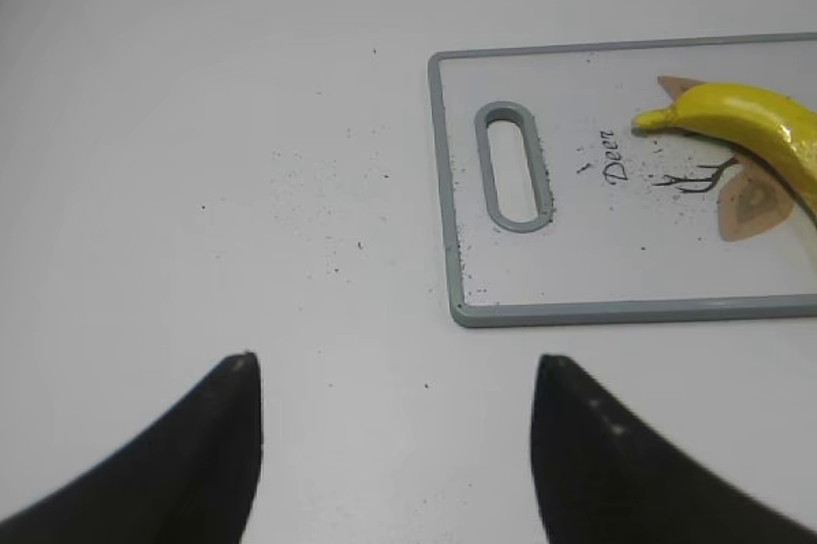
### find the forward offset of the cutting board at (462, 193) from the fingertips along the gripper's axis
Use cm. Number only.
30.1

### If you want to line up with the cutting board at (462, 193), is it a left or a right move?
right

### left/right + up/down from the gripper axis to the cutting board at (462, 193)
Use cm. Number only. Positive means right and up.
4.5, -5.5

